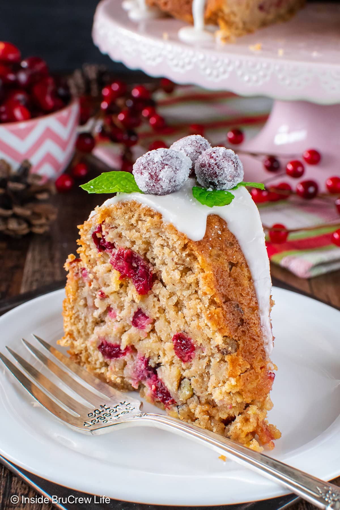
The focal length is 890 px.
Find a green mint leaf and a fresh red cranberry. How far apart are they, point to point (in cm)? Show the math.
Green mint leaf: at (112, 183), depth ~ 27.8 cm
Fresh red cranberry: at (133, 269), depth ~ 28.3 cm
Gap across the image ~ 2.8 cm
Depth gap = 28.3 - 27.8 = 0.5 cm
Distance = sqrt(gap across the image**2 + depth gap**2) = sqrt(2.8**2 + 0.5**2) = 2.8 cm
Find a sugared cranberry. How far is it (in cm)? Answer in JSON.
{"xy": [161, 171], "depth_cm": 26.7}
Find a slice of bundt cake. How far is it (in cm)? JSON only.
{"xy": [177, 291], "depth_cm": 27.7}
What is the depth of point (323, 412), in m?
0.28
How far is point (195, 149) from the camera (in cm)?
28.5
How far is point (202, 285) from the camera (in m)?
0.27
